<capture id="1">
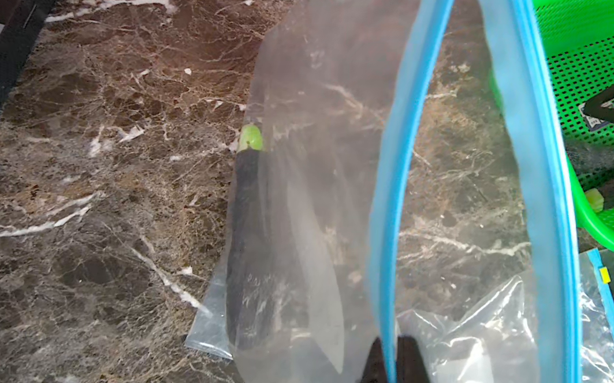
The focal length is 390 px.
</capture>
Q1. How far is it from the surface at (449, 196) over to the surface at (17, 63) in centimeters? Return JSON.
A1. {"estimate_cm": 40.4}

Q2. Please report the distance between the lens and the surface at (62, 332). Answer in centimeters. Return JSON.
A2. {"estimate_cm": 35.8}

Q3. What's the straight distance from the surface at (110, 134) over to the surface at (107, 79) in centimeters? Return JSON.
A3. {"estimate_cm": 5.0}

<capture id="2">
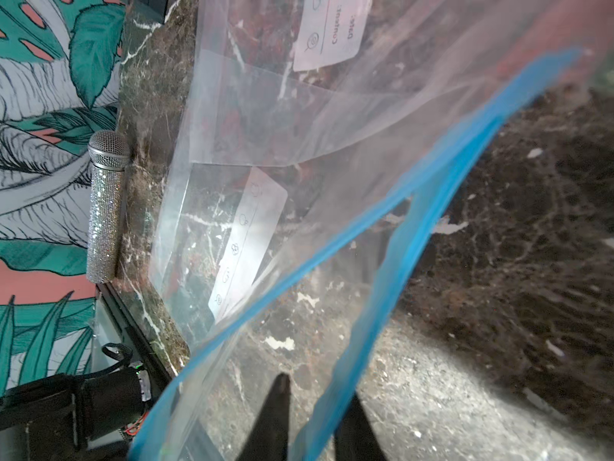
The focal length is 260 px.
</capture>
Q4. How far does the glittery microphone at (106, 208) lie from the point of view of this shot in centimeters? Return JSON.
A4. {"estimate_cm": 40.0}

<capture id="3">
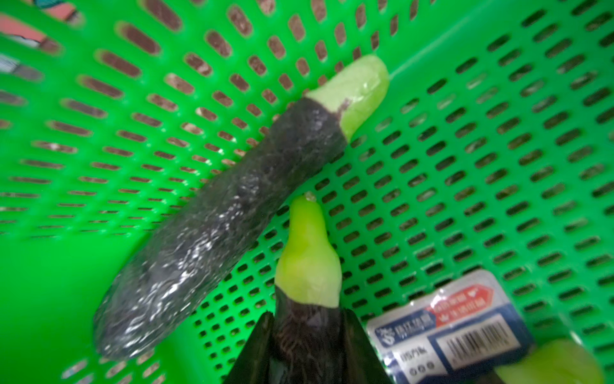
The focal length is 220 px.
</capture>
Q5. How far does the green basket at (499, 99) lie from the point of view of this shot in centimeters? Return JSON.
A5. {"estimate_cm": 8.2}

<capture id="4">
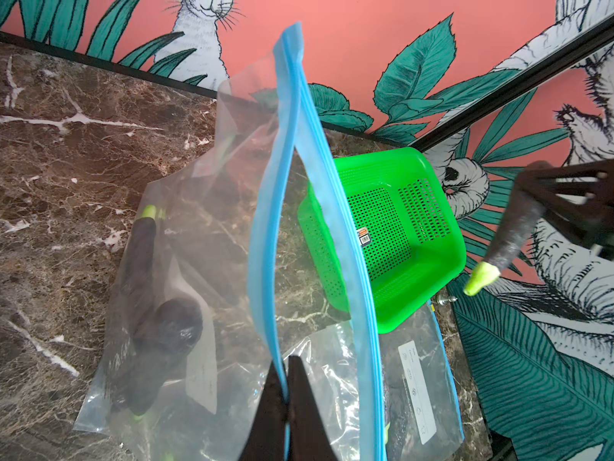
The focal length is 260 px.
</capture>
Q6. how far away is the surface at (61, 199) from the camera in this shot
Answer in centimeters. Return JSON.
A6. {"estimate_cm": 28.6}

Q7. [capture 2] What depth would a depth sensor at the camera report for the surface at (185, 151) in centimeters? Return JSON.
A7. {"estimate_cm": 29.0}

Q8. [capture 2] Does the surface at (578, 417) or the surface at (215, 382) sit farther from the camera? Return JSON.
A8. {"estimate": "surface at (215, 382)"}

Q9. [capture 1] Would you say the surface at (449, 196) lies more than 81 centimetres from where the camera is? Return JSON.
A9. {"estimate": false}

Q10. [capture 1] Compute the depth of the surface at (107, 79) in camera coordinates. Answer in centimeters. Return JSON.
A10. {"estimate_cm": 39.3}

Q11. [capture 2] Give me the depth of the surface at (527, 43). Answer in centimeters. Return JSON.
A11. {"estimate_cm": 10.4}

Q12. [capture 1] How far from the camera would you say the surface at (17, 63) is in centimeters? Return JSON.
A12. {"estimate_cm": 38.3}

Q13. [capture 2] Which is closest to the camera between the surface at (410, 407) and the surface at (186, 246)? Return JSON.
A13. {"estimate": "surface at (410, 407)"}

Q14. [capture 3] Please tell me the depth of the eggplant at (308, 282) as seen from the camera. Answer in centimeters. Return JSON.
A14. {"estimate_cm": 7.3}

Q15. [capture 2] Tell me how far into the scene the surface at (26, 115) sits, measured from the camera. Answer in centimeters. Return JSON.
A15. {"estimate_cm": 41.5}

